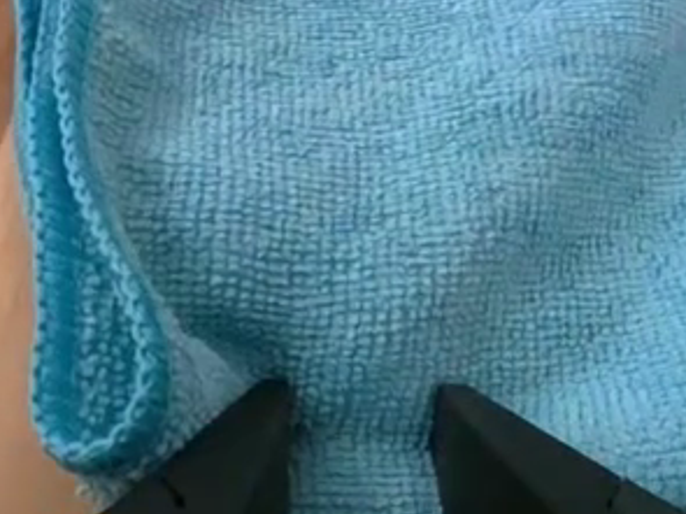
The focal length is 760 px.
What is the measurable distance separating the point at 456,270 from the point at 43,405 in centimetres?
6.2

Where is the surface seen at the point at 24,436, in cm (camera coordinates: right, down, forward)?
(-4.2, 2.4, 9.7)

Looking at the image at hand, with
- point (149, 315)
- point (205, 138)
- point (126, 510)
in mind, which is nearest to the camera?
point (126, 510)

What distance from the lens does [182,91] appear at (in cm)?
12.4

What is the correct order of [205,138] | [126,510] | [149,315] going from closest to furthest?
[126,510]
[149,315]
[205,138]

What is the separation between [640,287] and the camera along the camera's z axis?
12.8 centimetres

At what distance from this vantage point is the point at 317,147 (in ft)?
0.405

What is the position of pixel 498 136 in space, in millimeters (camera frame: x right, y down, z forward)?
(26, -20, 128)

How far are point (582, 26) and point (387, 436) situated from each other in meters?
0.083

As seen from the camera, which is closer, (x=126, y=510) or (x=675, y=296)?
(x=126, y=510)

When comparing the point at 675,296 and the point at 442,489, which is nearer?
the point at 442,489

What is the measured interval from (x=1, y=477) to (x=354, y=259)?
57mm

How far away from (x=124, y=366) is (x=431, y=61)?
7.6cm

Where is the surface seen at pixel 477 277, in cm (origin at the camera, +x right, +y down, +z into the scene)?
(2.1, 0.3, 11.7)

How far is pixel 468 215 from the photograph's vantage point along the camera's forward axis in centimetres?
12.0

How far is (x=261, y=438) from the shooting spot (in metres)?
0.084

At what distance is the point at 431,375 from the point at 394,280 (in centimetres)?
1.5

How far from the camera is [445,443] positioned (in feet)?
0.323

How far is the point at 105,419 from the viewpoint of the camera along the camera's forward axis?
9.4 cm

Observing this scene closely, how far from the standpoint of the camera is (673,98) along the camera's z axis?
14.3cm

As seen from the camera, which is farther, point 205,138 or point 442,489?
point 205,138

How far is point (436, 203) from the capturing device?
0.120 metres
